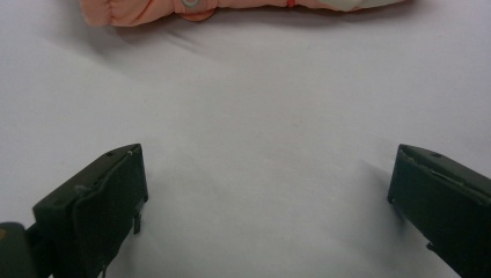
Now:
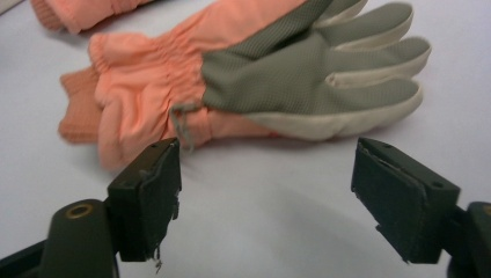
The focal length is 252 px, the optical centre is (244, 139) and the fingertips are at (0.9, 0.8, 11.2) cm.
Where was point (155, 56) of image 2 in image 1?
out of view
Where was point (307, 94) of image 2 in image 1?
out of view
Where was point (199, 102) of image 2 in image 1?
out of view
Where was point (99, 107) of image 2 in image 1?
out of view
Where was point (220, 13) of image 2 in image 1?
out of view
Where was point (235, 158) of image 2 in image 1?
[244, 34]
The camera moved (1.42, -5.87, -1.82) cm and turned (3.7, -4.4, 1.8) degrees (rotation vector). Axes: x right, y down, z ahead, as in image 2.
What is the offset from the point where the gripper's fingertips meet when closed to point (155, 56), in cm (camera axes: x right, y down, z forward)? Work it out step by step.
Same point in image 1: out of view, so can't triangulate
Depth ≈ 15.5 cm
Right of the camera = (x - centre x) * depth / focal length = (155 - 244) * 15.5 / 252 = -5.5 cm
Down from the camera = (y - centre y) * depth / focal length = (56 - 139) * 15.5 / 252 = -5.1 cm
From the fingertips = (right, down, depth) - fingertips = (-5.5, -5.1, 15.5) - (0.9, 0.8, 11.2) = (-6.4, -5.9, 4.3) cm
Between the fingers? no
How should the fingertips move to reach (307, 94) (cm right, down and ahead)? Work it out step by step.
Same point in image 1: out of view, so can't triangulate
Depth ≈ 14.0 cm
Right of the camera = (x - centre x) * depth / focal length = (307 - 244) * 14.0 / 252 = 3.5 cm
Down from the camera = (y - centre y) * depth / focal length = (94 - 139) * 14.0 / 252 = -2.5 cm
From the fingertips = (right, down, depth) - fingertips = (3.5, -2.5, 14.0) - (0.9, 0.8, 11.2) = (2.6, -3.3, 2.8) cm
Between the fingers? no
